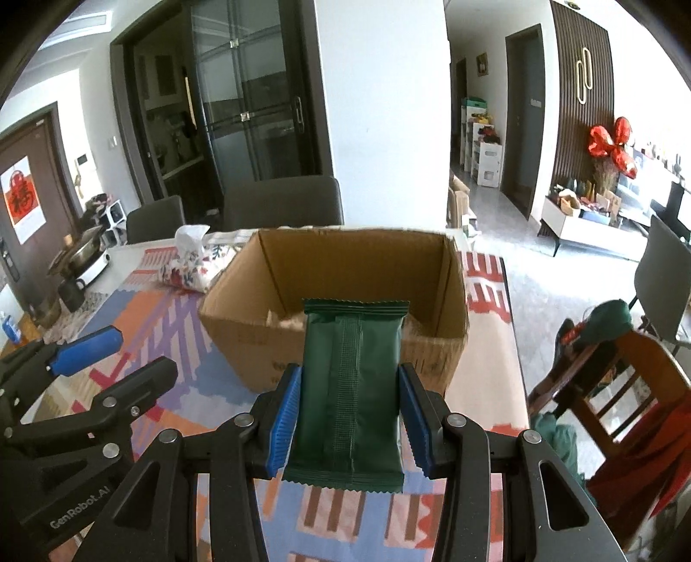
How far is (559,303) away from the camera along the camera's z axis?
1.332 metres

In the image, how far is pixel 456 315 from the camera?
215mm

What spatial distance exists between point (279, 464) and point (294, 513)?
0.211 meters

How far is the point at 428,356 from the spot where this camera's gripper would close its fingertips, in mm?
75

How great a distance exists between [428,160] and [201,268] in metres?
1.155

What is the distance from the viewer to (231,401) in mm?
305

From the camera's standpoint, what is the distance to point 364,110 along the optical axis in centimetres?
103.3

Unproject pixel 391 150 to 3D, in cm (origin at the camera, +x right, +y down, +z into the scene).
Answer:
(20.5, -72.1, 115.2)

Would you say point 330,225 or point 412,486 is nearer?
point 412,486

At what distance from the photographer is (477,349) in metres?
0.333

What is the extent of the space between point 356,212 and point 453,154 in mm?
3329

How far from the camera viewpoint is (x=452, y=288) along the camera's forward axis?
0.246 metres

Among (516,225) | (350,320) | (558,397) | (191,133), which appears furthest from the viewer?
(191,133)

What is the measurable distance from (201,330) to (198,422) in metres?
0.176

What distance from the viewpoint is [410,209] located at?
135.4cm

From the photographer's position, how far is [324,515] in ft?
0.650

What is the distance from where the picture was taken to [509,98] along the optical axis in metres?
2.006

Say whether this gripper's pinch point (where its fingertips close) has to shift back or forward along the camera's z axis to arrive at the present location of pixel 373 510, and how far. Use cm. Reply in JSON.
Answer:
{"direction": "forward", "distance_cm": 6.9}

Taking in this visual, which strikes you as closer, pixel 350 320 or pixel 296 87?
pixel 350 320

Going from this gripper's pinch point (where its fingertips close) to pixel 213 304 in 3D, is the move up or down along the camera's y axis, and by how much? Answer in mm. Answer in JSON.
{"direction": "up", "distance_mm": 30}

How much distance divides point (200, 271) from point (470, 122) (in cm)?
392.3

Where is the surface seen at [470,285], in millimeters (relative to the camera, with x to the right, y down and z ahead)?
(212, -22, 434)

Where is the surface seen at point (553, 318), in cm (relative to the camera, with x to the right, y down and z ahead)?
(121.8, 12.6, 125.3)

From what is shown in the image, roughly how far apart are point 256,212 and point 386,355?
0.705m

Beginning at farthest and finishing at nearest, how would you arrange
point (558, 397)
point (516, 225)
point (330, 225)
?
point (516, 225)
point (330, 225)
point (558, 397)

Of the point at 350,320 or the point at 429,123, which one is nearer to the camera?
the point at 350,320

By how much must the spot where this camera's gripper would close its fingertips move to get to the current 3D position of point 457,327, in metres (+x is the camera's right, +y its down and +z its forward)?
(0.087, -0.012, 0.075)
